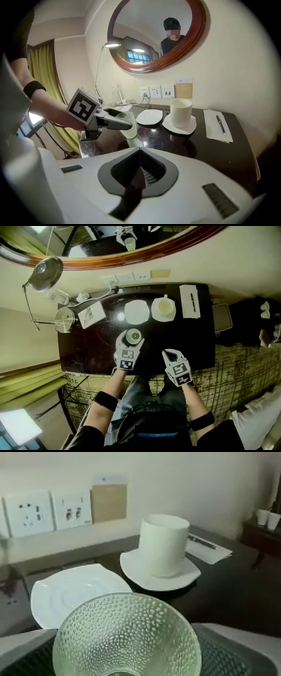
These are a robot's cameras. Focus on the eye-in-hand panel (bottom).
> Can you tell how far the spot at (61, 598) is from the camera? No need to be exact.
The depth is 218 mm.
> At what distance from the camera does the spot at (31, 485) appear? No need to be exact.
I'd estimate 262 mm.
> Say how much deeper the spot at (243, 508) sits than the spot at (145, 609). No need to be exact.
The spot at (243, 508) is 859 mm farther back.
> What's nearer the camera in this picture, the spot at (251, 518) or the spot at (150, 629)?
The spot at (150, 629), it seems.
